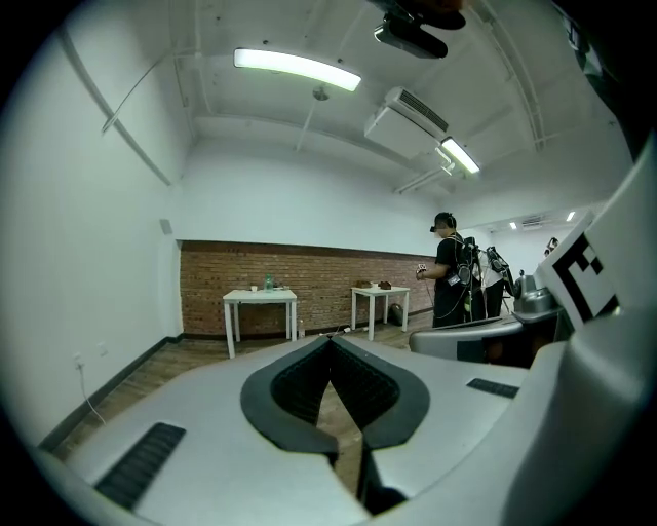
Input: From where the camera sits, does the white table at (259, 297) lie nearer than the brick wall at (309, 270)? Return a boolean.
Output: True
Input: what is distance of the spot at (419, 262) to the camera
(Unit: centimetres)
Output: 342
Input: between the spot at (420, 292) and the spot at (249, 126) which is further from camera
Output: spot at (420, 292)
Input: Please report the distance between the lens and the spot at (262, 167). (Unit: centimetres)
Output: 205
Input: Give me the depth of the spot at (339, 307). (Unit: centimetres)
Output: 257
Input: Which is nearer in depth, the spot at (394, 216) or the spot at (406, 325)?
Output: spot at (406, 325)
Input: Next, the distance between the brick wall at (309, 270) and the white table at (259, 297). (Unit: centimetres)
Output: 96
